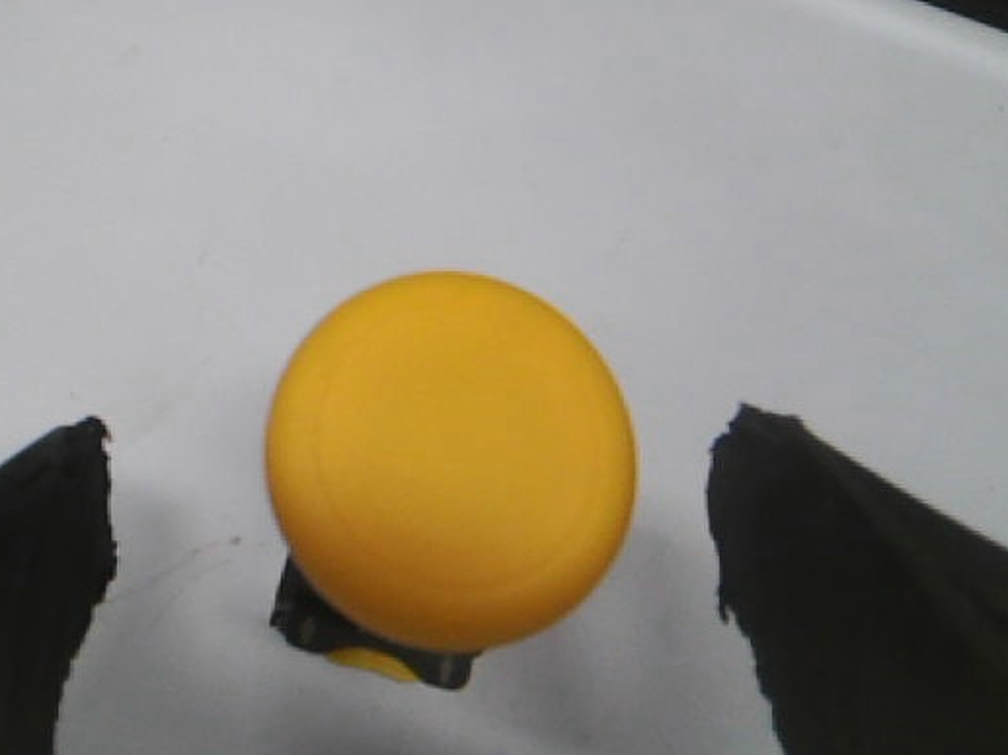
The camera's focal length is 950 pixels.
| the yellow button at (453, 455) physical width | 4 centimeters |
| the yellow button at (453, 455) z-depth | 10 centimeters |
